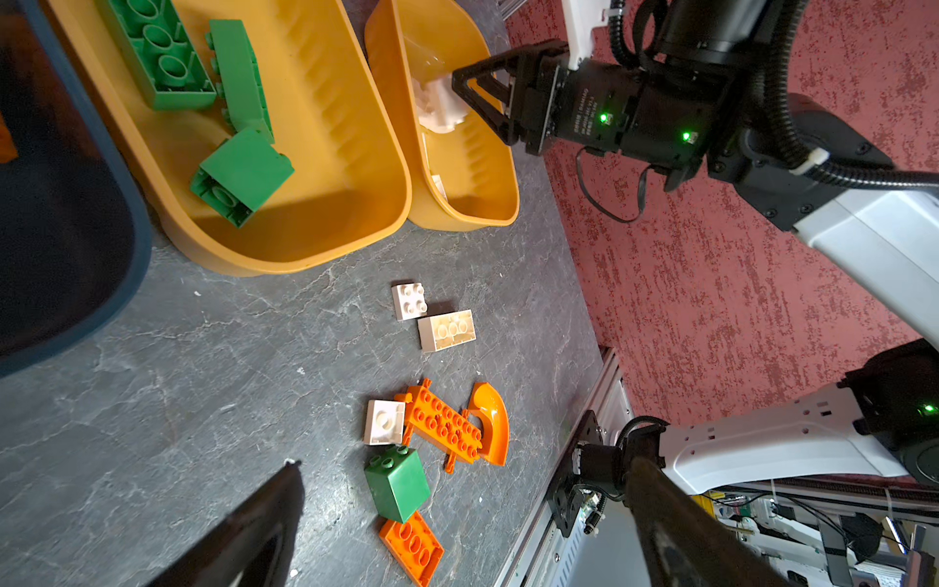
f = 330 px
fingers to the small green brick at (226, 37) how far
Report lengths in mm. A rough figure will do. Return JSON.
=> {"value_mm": 279}
